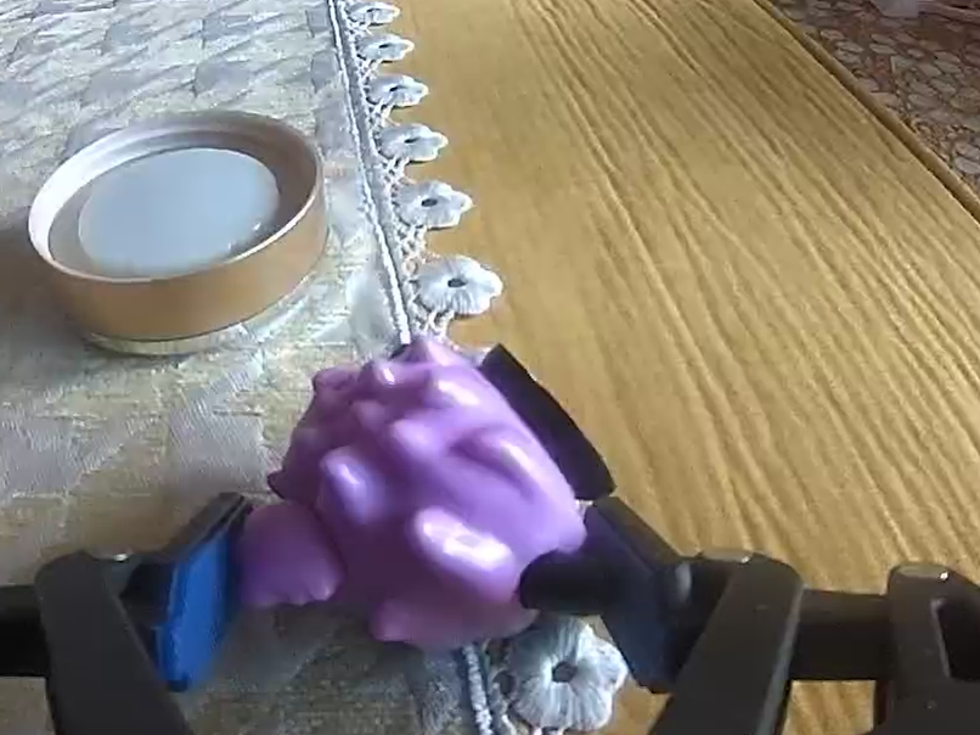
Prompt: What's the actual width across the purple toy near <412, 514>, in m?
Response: 0.037 m.

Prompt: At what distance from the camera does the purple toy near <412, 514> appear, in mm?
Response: 114 mm.

